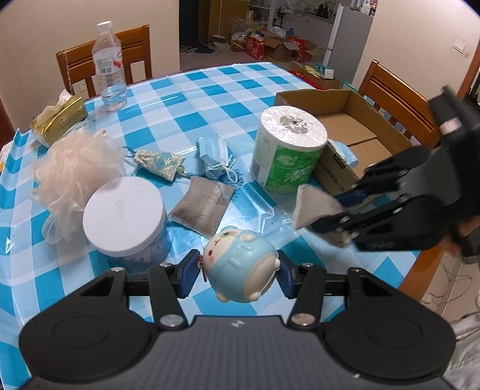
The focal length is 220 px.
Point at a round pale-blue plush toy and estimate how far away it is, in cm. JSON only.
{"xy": [240, 264], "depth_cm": 11.5}
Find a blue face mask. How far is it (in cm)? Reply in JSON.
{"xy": [214, 159], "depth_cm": 32.6}
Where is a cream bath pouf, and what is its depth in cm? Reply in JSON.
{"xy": [73, 168], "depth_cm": 20.7}
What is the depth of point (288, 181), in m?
0.321
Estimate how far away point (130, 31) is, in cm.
60.7
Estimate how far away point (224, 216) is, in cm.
31.2
